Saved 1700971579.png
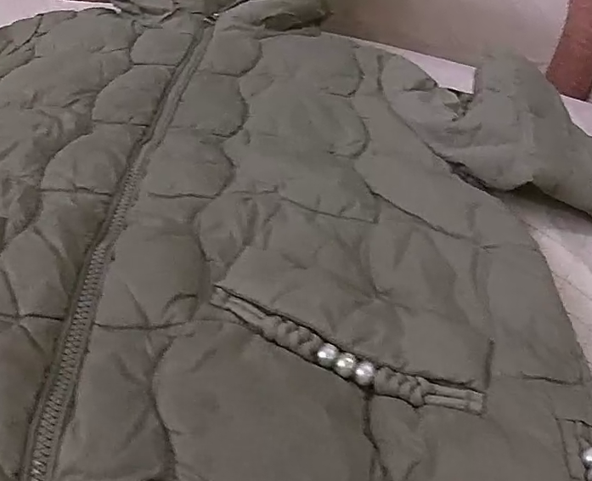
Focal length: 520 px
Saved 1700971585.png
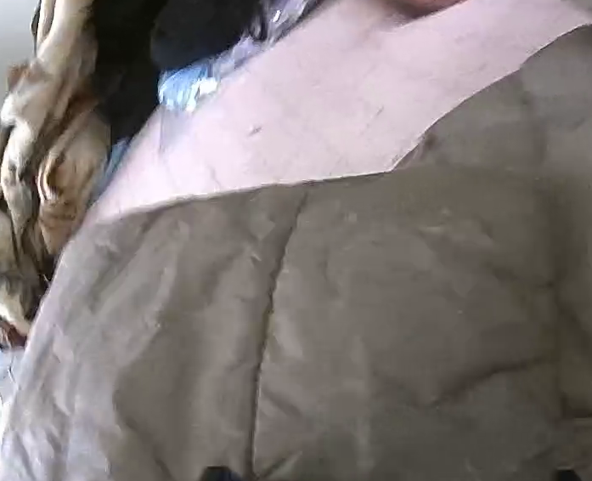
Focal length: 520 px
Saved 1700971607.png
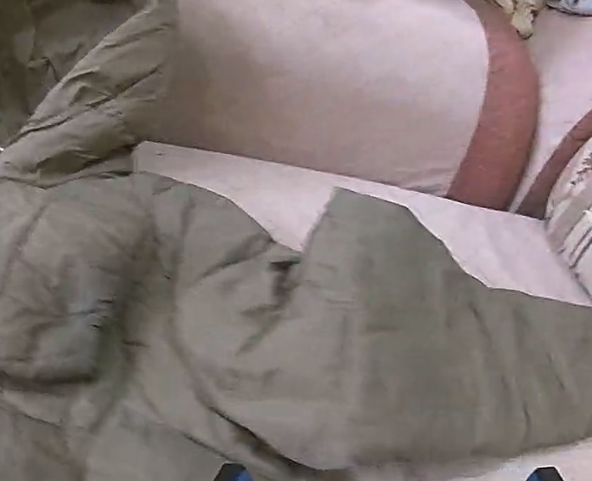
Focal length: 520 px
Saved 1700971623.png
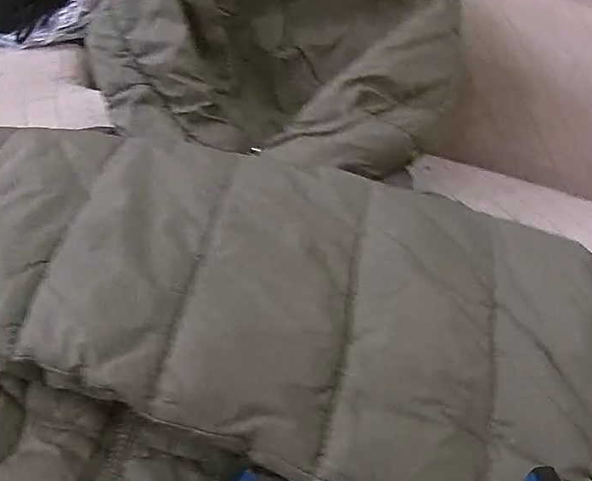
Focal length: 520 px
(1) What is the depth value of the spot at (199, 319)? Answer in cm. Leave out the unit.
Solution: 21.7
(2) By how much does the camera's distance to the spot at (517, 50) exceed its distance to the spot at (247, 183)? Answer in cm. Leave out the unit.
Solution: 16.7
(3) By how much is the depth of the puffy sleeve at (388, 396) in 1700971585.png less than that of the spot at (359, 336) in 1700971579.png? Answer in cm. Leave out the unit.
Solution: 14.4
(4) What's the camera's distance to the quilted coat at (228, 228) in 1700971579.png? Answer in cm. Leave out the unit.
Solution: 28.6
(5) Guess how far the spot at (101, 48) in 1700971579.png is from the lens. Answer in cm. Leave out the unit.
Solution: 44.6
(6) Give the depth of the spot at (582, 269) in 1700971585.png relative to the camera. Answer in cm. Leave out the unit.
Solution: 12.0
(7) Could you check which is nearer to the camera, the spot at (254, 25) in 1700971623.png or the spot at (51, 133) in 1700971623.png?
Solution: spot at (51, 133) in 1700971623.png
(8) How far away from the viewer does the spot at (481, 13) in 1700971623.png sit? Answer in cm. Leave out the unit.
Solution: 44.2
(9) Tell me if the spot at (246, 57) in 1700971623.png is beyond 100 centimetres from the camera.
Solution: no
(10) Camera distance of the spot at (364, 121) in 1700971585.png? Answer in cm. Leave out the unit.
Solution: 28.6
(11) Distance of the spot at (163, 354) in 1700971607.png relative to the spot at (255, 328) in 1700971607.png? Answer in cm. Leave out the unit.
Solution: 5.6
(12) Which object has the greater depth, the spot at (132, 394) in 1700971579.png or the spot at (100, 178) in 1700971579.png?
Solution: spot at (100, 178) in 1700971579.png
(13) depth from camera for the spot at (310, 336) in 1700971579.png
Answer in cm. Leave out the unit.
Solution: 23.8
